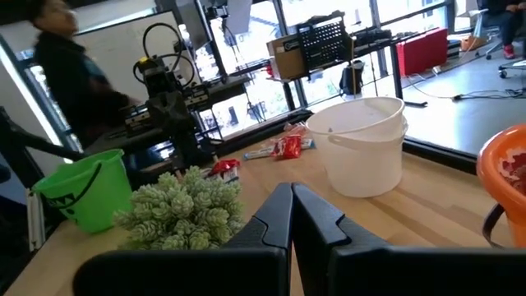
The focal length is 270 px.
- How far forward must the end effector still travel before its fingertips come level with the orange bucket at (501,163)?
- 7.8 cm
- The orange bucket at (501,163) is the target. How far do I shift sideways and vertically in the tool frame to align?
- 15.7 cm to the right, 2.1 cm down
